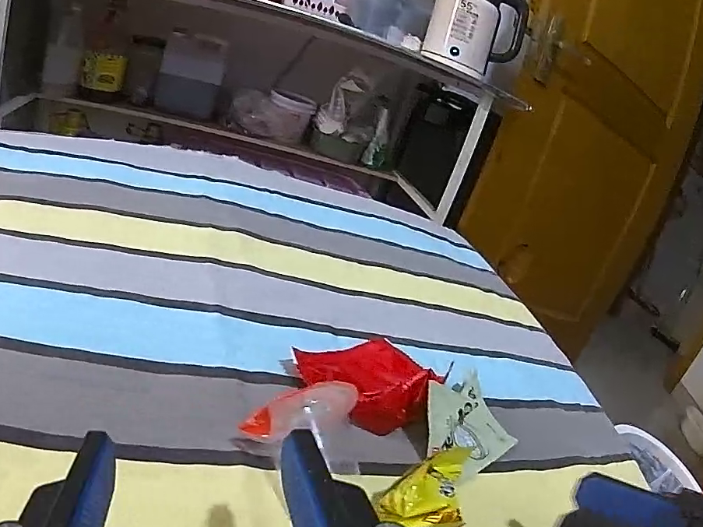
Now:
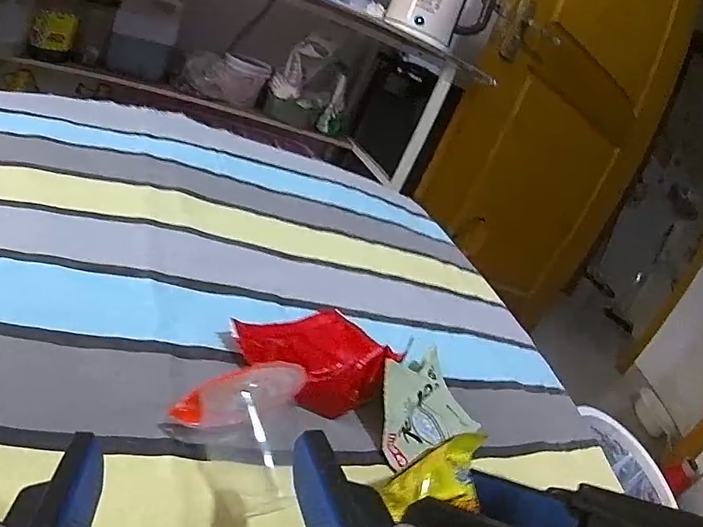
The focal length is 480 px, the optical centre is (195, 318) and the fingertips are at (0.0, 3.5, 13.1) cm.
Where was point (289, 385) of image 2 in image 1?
[343, 404]
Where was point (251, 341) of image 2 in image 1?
[309, 367]
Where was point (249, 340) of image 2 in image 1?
[308, 366]
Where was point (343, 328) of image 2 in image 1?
[391, 355]
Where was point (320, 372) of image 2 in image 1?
[371, 393]
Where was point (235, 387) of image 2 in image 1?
[295, 406]
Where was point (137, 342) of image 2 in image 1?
[208, 368]
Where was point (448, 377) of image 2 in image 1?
[488, 397]
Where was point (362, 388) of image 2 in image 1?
[408, 407]
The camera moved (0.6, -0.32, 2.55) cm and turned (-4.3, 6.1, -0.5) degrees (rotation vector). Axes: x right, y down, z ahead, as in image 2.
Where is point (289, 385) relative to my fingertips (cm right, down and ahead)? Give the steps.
Match in image 1: (343, 404)
Lens distortion: too large to triangulate
Estimated depth ≈ 15.7 cm
Right of the camera ≈ 3.2 cm
Down from the camera ≈ 2.3 cm
From the fingertips = (right, down, depth) - fingertips = (3.2, 2.3, 15.7) - (0.0, 3.5, 13.1) = (3.2, -1.2, 2.6) cm
Between the fingers? no
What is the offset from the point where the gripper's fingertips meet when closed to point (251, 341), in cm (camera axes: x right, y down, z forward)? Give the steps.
Match in image 1: (309, 367)
Lens distortion: too large to triangulate
Estimated depth ≈ 21.5 cm
Right of the camera = (x - centre x) * depth / focal length = (251 - 195) * 21.5 / 480 = 2.5 cm
Down from the camera = (y - centre y) * depth / focal length = (341 - 318) * 21.5 / 480 = 1.0 cm
From the fingertips = (right, down, depth) - fingertips = (2.5, 1.0, 21.5) - (0.0, 3.5, 13.1) = (2.5, -2.5, 8.4) cm
Between the fingers? no
